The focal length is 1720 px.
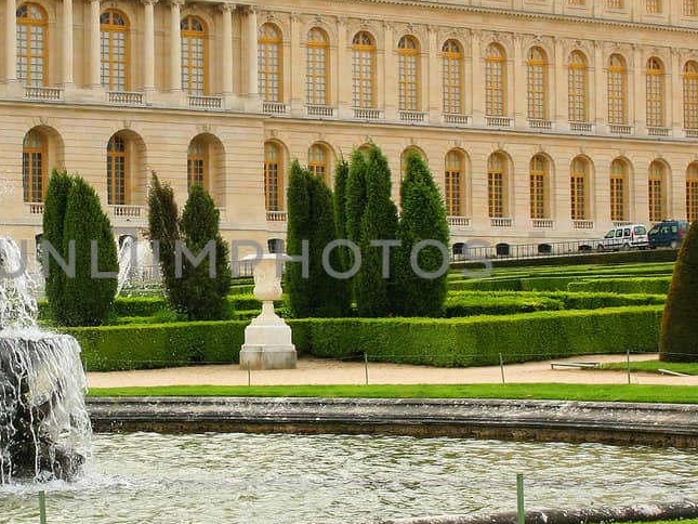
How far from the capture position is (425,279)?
28845 millimetres

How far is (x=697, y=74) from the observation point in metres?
72.5

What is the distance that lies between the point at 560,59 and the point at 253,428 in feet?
173

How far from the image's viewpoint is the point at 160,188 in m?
29.4

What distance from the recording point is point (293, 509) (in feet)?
38.9

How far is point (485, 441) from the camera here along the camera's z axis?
1636 centimetres

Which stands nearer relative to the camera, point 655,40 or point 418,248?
point 418,248

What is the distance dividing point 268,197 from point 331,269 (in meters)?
32.2

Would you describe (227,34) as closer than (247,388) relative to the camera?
No

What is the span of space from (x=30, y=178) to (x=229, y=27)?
29.8 feet

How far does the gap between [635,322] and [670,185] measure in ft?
148

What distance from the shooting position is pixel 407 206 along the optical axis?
29.2 metres

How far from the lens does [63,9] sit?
5545 cm

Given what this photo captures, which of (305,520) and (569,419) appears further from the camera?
(569,419)

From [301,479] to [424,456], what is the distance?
6.01ft

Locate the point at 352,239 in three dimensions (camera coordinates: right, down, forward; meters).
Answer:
(0.05, -0.39, 29.95)

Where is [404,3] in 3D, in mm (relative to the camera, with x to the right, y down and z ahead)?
(2032, -9562, 63934)

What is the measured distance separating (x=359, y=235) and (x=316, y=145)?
3283cm

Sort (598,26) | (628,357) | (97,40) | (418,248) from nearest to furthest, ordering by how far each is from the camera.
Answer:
(628,357)
(418,248)
(97,40)
(598,26)

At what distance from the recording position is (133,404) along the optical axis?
58.2 ft

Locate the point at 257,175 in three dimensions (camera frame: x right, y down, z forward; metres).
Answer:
(-3.18, -2.98, 59.37)

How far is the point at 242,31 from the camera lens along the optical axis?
59568 mm

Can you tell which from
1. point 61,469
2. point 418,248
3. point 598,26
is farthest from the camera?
point 598,26
